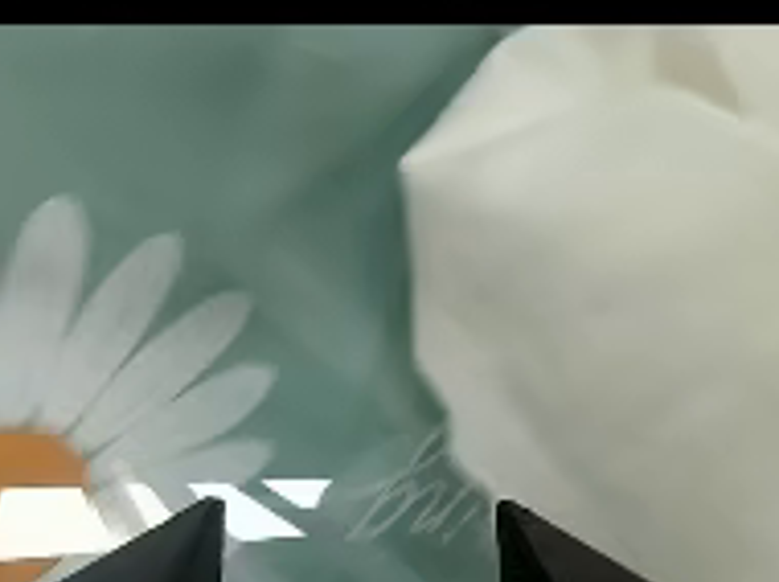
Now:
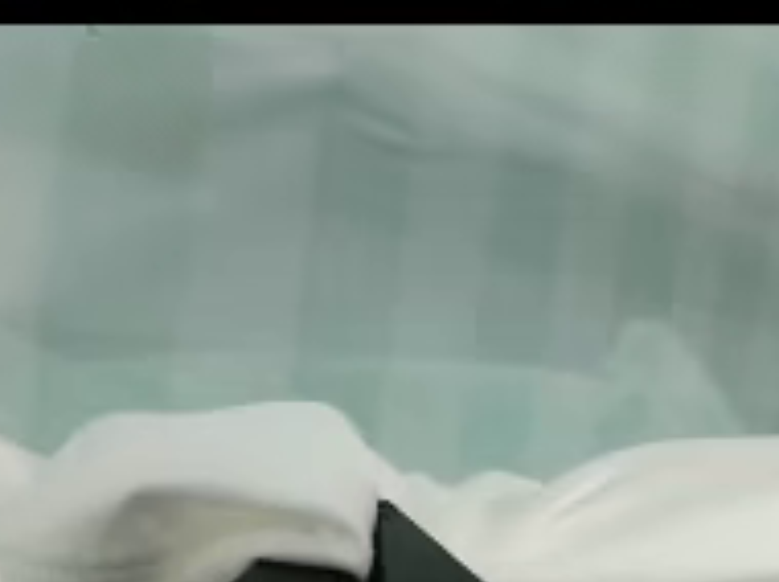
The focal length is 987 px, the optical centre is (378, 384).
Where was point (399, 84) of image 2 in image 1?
out of view
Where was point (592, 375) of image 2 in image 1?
out of view
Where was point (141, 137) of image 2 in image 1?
out of view
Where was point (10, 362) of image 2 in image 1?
out of view
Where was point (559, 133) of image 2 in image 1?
out of view
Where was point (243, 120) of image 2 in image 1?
out of view
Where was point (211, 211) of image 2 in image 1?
out of view
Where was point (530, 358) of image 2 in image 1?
out of view
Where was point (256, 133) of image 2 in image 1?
out of view
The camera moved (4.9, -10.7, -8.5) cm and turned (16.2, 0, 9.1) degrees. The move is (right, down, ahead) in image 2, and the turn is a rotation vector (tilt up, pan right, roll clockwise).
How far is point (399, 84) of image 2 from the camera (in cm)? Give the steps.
Match in image 1: out of view, so can't triangulate
Depth ≈ 31.9 cm
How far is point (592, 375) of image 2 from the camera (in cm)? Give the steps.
Match in image 1: out of view, so can't triangulate
Depth ≈ 40.1 cm
